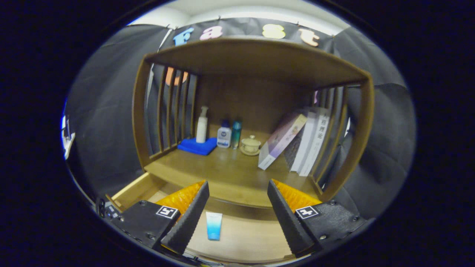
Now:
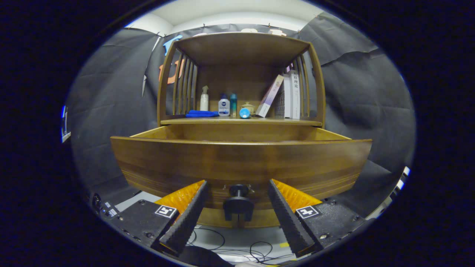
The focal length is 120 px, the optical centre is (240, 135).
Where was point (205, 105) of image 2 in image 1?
[202, 131]
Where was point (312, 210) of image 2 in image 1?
on the gripper
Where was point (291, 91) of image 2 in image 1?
[310, 141]
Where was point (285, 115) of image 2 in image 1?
[293, 168]
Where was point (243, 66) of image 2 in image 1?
[258, 81]
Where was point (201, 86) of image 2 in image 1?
[200, 104]
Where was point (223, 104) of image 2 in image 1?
[223, 134]
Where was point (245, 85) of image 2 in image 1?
[255, 110]
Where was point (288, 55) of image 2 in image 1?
[324, 80]
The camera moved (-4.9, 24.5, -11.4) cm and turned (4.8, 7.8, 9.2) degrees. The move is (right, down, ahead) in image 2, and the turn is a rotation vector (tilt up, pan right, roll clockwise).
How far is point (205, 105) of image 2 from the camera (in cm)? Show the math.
Same point in image 1: (202, 131)
Lens distortion: too large to triangulate
Estimated depth ~ 61.0 cm
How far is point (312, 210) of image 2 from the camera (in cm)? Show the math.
Same point in image 1: it moves with the camera, so can't triangulate
Estimated depth ~ 5.7 cm
